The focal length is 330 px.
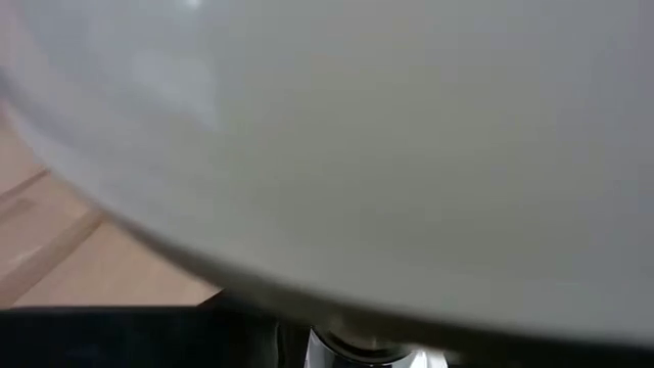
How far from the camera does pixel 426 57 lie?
145 mm

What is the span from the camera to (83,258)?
178 millimetres

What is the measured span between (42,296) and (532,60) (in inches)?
9.78

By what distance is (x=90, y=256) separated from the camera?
180mm

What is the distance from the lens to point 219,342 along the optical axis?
0.123ft

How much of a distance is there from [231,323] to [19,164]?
257 millimetres

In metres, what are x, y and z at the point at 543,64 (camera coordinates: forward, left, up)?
(0.136, -0.089, 0.051)

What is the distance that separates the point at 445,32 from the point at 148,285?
196 millimetres

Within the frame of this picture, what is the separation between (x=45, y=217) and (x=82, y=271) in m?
0.046

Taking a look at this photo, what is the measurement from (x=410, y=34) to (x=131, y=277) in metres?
0.189

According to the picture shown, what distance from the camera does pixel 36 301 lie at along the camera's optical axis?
156mm

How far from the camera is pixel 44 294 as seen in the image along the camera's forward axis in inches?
6.26

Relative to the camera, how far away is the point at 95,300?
164 millimetres

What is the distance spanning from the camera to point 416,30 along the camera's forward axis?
0.496 feet

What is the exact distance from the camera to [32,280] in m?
0.162

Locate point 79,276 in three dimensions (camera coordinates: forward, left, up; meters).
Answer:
(0.170, 0.130, -0.046)

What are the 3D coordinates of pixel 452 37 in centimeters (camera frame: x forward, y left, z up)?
(14.6, -5.5, 6.7)

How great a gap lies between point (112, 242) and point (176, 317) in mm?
190

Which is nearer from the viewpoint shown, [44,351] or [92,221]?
[44,351]
